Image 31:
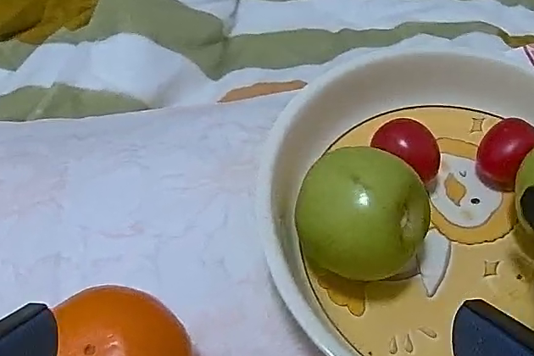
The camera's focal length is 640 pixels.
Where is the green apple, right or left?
Right
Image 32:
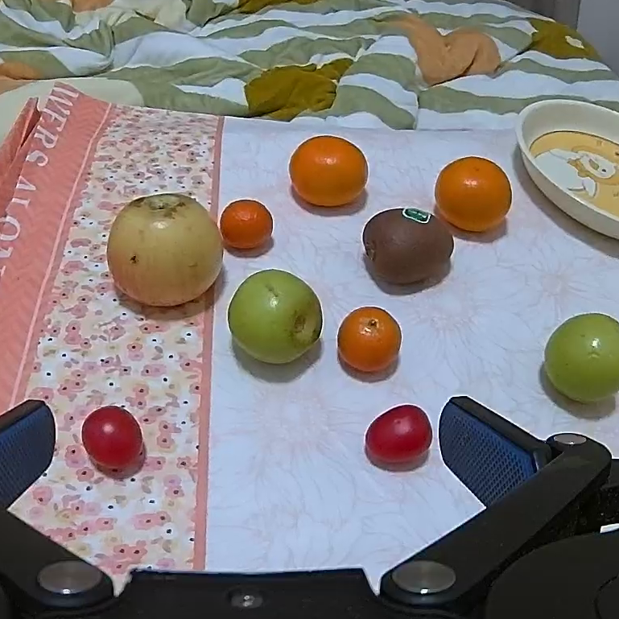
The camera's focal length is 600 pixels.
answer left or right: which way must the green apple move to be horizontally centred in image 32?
Left
